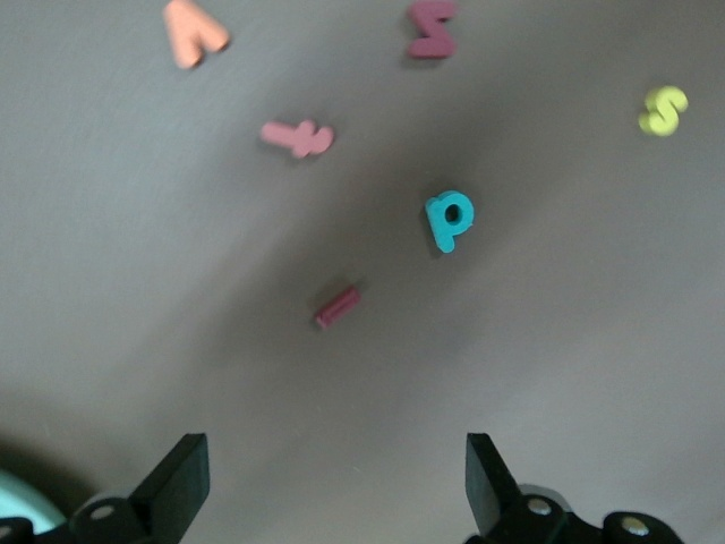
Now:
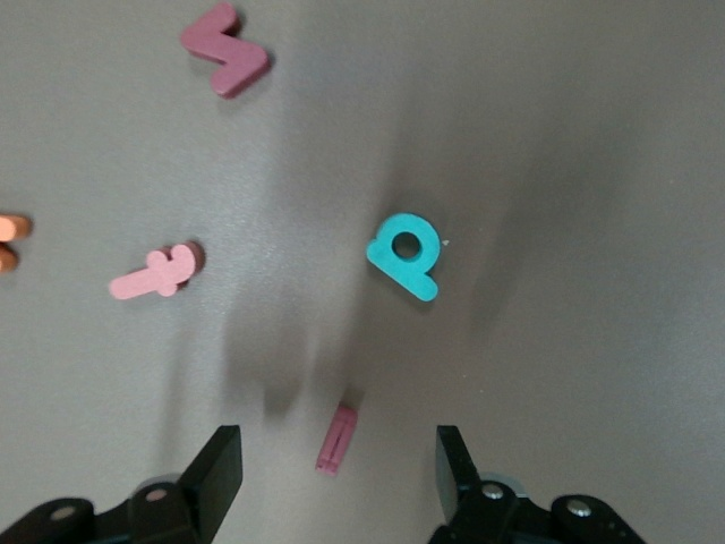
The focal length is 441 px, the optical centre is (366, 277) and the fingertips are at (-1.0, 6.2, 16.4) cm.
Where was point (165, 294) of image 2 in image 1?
[295, 154]
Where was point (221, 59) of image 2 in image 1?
[427, 34]
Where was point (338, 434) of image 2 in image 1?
[344, 303]
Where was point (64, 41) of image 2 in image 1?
out of view
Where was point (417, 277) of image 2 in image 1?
[447, 235]
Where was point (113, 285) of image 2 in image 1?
[267, 125]
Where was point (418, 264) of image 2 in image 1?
[453, 228]
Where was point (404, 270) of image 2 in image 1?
[443, 227]
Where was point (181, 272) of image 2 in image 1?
[315, 146]
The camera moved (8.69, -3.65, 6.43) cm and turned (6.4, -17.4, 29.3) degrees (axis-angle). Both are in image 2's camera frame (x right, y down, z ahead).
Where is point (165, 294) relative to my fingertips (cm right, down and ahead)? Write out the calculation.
Same point in image 1: (295, 154)
Lens distortion: small
Without the rotation = (295, 154) rotated by (-6.4, 17.4, -29.3) degrees = (387, 221)
Shift in x = 387 - 165 = 222 px
Pixels from centre = 387 - 366 = 21 px
Depth = (focal length * move right - pixels from centre * move ahead) / shift = (441 * 8.69 - 21 * 6.43) / 222 = (3832.29 - 135.03) / 222 = 3697.26 / 222 = 16.7 cm
Right of the camera = (x - centre x) * depth / focal length = (165 - 366) * 16.7 / 441 = -7.6 cm
Down from the camera = (y - centre y) * depth / focal length = (294 - 277) * 16.7 / 441 = 0.6 cm
Offset = (right, down, depth) - fingertips = (-7.6, 0.6, 16.7) - (-1.0, 6.2, 16.4) = (-6.6, -5.6, 0.3) cm
If I closed now, would that point be between the fingertips? no
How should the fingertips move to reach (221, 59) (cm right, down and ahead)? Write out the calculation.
Same point in image 1: (427, 34)
Lens distortion: small
Without the rotation = (427, 34) rotated by (-6.4, 17.4, -29.3) degrees = (441, 52)
Shift in x = 441 - 221 = 220 px
Pixels from centre = 441 - 366 = 75 px
Depth = (focal length * move right - pixels from centre * move ahead) / shift = (441 * 8.69 - 75 * 6.43) / 220 = (3832.29 - 482.25) / 220 = 3350.04 / 220 = 15.2 cm
Right of the camera = (x - centre x) * depth / focal length = (221 - 366) * 15.2 / 441 = -5.0 cm
Down from the camera = (y - centre y) * depth / focal length = (59 - 277) * 15.2 / 441 = -7.5 cm
Offset = (right, down, depth) - fingertips = (-5.0, -7.5, 15.2) - (-1.0, 6.2, 16.4) = (-4.0, -13.7, -1.2) cm
If I closed now, would that point be between the fingertips? no
